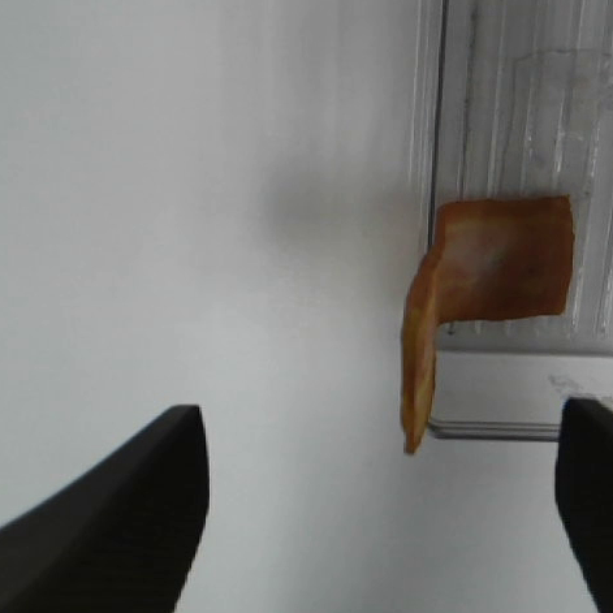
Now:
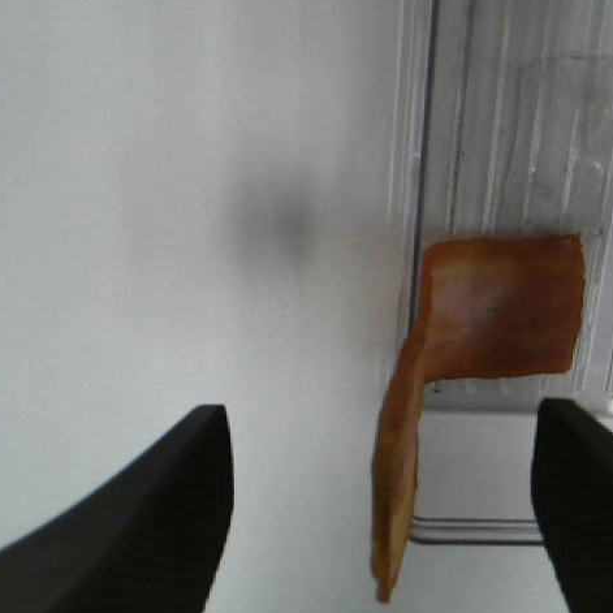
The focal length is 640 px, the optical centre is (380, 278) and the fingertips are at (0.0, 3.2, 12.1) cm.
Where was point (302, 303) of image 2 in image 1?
[337, 257]
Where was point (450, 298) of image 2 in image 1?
[461, 250]
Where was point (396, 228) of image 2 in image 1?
[415, 194]
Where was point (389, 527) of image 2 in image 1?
[414, 391]
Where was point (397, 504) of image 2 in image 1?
[420, 379]
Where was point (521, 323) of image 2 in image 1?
[521, 272]
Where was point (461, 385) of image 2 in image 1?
[471, 327]
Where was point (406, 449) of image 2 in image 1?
[427, 338]
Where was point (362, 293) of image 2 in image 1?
[387, 248]
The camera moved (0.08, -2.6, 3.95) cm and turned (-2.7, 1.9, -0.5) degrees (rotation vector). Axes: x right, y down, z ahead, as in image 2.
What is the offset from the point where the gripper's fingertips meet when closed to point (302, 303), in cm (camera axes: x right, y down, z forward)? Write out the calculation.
Match in image 1: (337, 257)
Lens distortion: small
Without the rotation = (337, 257) rotated by (2.7, -1.9, 0.5) degrees = (316, 226)
Shift in y = 226 - 303 = -77 px
Pixels from centre = 226 - 278 = -52 px
Depth = (focal length * move down - pixels from centre * move ahead) / shift = (640 * (-2.6) - (-52) * 3.95) / (-77) = (-1664 - (-205.4)) / (-77) = -1458.6 / (-77) = 18.9 cm
Right of the camera = (x - centre x) * depth / focal length = (302 - 380) * 18.9 / 640 = -2.3 cm
Down from the camera = (y - centre y) * depth / focal length = (303 - 278) * 18.9 / 640 = 0.7 cm
Offset = (right, down, depth) - fingertips = (-2.3, 0.7, 18.9) - (0.0, 3.2, 12.1) = (-2.3, -2.5, 6.8) cm
Between the fingers? no
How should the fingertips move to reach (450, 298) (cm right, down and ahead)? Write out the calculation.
Match in image 1: (461, 250)
Lens distortion: small
Without the rotation = (461, 250) rotated by (2.7, -1.9, 0.5) degrees = (440, 220)
Shift in y = 220 - 298 = -78 px
Pixels from centre = 220 - 278 = -58 px
Depth = (focal length * move down - pixels from centre * move ahead) / shift = (640 * (-2.6) - (-58) * 3.95) / (-78) = (-1664 - (-229.1)) / (-78) = -1434.9 / (-78) = 18.4 cm
Right of the camera = (x - centre x) * depth / focal length = (450 - 380) * 18.4 / 640 = 2.0 cm
Down from the camera = (y - centre y) * depth / focal length = (298 - 278) * 18.4 / 640 = 0.6 cm
Offset = (right, down, depth) - fingertips = (2.0, 0.6, 18.4) - (0.0, 3.2, 12.1) = (2.0, -2.6, 6.3) cm
Between the fingers? no
